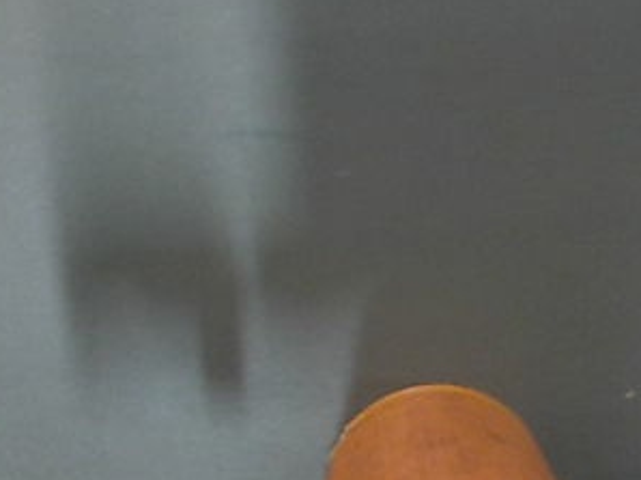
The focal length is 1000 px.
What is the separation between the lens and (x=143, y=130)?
0.629ft

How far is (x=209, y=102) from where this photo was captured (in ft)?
0.62

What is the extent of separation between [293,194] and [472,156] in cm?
3.5

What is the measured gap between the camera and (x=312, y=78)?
18.9 centimetres

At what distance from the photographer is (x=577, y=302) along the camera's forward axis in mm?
196

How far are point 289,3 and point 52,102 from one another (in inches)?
1.90

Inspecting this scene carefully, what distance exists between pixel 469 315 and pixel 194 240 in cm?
5.6

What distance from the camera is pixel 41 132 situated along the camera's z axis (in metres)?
0.19

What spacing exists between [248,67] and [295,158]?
19 millimetres

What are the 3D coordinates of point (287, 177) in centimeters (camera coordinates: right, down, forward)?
(-0.6, -1.2, 19.3)

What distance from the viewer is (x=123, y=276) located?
19.7 centimetres

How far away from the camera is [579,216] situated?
0.19m

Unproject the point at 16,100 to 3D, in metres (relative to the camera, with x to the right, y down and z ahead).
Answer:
(-0.057, -0.026, 0.191)

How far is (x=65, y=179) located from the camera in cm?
19.4

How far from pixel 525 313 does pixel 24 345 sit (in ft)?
0.32

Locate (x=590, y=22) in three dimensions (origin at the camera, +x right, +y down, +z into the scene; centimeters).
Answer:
(5.2, -4.1, 18.6)

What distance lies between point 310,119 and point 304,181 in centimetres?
1.2

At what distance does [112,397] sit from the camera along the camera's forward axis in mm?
201
